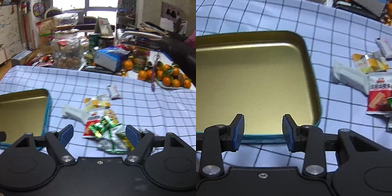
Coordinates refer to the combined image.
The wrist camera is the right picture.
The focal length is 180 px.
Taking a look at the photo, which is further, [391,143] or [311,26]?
[311,26]

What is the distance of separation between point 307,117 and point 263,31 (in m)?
0.182

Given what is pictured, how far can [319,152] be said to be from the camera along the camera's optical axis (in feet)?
0.256

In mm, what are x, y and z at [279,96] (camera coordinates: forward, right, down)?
(281, -23, -2)

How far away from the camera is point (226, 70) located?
299mm

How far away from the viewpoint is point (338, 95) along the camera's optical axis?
294 millimetres

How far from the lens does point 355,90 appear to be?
0.300 m

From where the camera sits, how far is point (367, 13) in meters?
0.403

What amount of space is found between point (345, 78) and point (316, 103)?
77 millimetres

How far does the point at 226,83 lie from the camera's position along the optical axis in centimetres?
28.3

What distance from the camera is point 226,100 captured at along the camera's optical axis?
0.871 feet

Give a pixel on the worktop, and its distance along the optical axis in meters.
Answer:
(262, 13), 0.360 meters

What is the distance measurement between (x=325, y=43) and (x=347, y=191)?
344mm

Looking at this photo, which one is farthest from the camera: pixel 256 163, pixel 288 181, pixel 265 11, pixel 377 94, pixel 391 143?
pixel 265 11

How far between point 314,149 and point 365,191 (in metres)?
0.033

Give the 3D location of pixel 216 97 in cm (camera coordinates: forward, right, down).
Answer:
(26.5, -12.5, 0.1)

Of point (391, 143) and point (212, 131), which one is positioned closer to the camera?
point (212, 131)

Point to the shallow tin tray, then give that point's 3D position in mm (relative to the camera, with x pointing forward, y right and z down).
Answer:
[224, 74], at (293, -123, -40)

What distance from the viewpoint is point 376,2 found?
1.237 feet
